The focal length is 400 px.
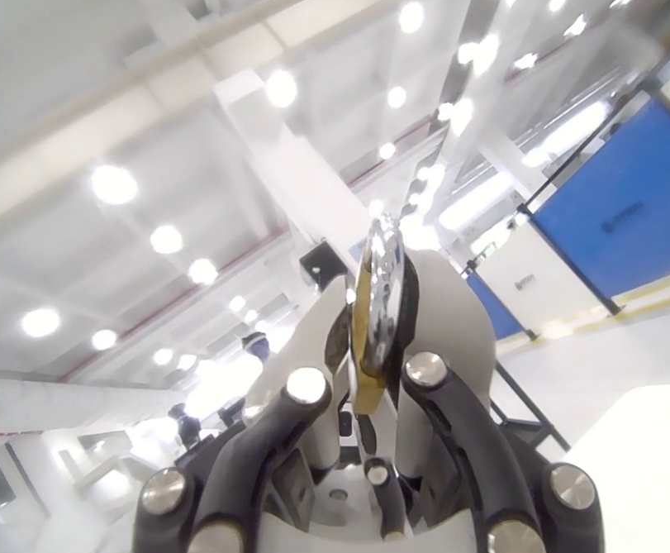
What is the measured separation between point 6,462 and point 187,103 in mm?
5014

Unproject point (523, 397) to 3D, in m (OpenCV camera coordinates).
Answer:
(0.543, 0.352, 1.091)

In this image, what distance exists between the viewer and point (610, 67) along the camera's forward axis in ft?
15.360

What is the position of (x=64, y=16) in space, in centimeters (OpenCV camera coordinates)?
(-151.4, -144.5, 227.9)

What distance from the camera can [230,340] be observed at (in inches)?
247.18

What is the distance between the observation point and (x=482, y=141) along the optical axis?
17.171ft

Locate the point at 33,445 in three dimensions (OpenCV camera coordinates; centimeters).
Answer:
(-374.4, 208.8, 507.1)

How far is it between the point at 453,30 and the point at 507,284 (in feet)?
8.055

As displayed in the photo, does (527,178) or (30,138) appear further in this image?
(527,178)

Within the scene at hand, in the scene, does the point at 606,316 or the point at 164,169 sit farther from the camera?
the point at 164,169

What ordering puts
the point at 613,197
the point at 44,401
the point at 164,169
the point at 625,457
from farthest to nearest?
the point at 44,401
the point at 164,169
the point at 613,197
the point at 625,457

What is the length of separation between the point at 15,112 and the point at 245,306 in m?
3.825

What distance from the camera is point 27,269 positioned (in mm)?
3356

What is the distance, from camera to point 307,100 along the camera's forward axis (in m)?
3.412

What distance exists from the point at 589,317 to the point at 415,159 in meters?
3.016

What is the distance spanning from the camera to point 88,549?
462.8cm

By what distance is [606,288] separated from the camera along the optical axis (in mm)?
2831

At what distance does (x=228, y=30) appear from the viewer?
261.3 cm

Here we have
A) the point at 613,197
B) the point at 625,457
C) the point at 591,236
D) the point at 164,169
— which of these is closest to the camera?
the point at 625,457

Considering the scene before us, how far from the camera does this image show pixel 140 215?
3.609 meters

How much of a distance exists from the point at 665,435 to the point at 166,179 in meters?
3.651

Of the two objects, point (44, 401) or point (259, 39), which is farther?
point (44, 401)

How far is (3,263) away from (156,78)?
1.893m
